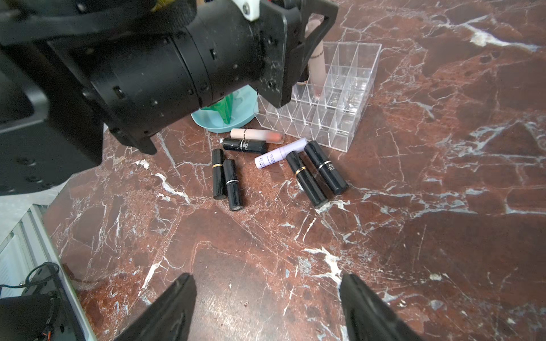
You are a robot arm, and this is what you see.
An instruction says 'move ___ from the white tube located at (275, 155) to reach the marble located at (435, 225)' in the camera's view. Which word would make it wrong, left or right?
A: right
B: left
B: left
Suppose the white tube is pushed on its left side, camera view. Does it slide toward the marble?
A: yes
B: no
A: yes
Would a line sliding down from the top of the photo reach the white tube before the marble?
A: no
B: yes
B: yes
